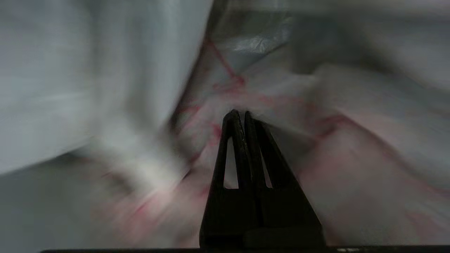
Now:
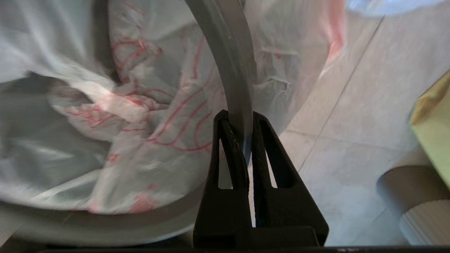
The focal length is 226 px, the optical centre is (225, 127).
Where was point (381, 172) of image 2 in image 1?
out of view
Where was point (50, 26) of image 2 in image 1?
[135, 103]
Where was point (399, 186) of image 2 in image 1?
out of view
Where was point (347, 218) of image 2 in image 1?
out of view
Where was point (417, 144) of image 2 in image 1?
out of view
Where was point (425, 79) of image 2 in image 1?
out of view
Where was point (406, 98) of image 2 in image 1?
out of view
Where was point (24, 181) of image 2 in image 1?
out of view
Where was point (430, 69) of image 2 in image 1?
out of view
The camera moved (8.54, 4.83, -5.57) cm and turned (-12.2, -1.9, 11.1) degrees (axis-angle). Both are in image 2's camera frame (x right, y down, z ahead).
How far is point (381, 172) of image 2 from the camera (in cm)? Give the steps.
Match in image 1: out of view, so can't triangulate
Depth: about 53.5 cm
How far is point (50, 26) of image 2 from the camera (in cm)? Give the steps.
Match in image 1: (135, 103)
Lens distortion: small
Without the rotation = (135, 103) rotated by (12.2, 1.9, -11.1) degrees = (133, 71)
Parallax in x = 133 - 50 = 83 px
Pixels from centre = 133 - 225 = -92 px
Depth = (focal length * move right - pixels from centre * move ahead) / parallax = (226 * 8.54 - (-92) * (-5.57)) / 83 = (1930.04 - 512.44) / 83 = 1417.6 / 83 = 17.1 cm
